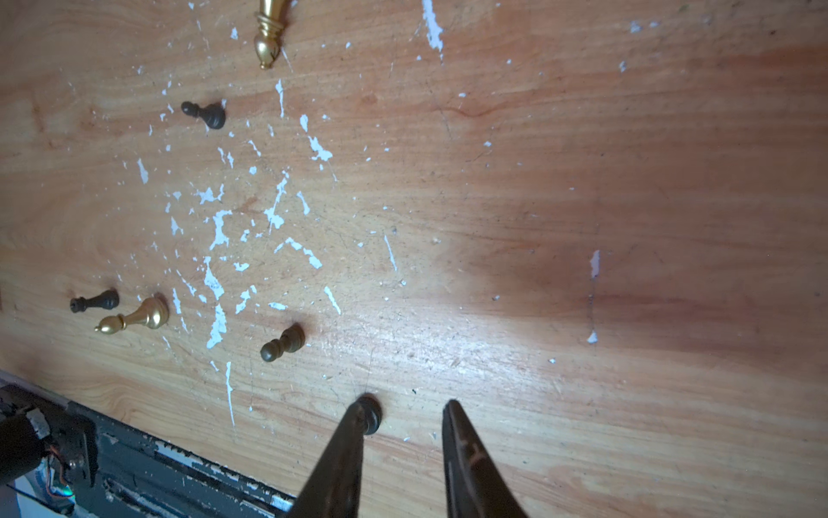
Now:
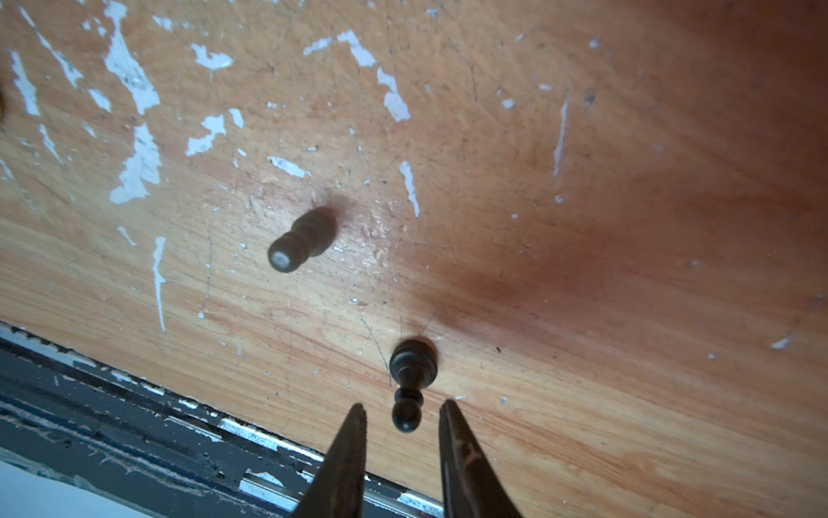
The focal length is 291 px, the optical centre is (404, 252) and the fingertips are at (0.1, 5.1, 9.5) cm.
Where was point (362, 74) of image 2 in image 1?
[297, 253]
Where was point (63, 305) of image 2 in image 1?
[187, 419]
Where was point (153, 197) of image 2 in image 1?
[224, 340]
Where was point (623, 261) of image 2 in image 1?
[455, 308]
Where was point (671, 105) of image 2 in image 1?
[432, 220]
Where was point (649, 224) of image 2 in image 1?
[457, 281]
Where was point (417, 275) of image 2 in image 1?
[351, 349]
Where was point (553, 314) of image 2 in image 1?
[435, 355]
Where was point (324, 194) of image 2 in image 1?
[295, 315]
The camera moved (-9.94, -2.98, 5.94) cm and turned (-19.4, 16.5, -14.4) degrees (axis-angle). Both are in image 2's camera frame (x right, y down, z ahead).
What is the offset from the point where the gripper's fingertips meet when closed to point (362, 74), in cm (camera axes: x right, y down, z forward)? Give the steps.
In image 1: (297, 253)
Lens distortion: small
With the camera's turn undone = (297, 253) rotated by (19.4, -16.5, 14.4) degrees = (191, 94)
Disparity in x = 191 - 362 = -171 px
Pixels from centre = 191 - 404 = -213 px
Depth = (focal length * move right - pixels from centre * move ahead) / disparity = (291 * (-9.94) - (-213) * 5.94) / (-171) = (-2892.54 - (-1265.22)) / (-171) = -1627.32 / (-171) = 9.5 cm
Right of the camera: about -1.4 cm
Down from the camera: about -5.4 cm
From the fingertips = (right, down, depth) - fingertips = (-1.4, -5.4, 9.5) - (0.1, 5.1, 9.5) = (-1.5, -10.5, 0.0) cm
If I closed now, would that point be between the fingertips? no
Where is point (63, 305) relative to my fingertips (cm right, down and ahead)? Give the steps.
In image 1: (187, 419)
Lens distortion: small, but non-square pixels can throw off triangulation
Depth: about 15.1 cm
Right of the camera: about -17.8 cm
Down from the camera: about 2.6 cm
From the fingertips = (right, down, depth) - fingertips = (-17.8, 2.6, 15.1) - (0.1, 5.1, 9.5) = (-17.9, -2.5, 5.6) cm
If I closed now, would that point be between the fingertips? no
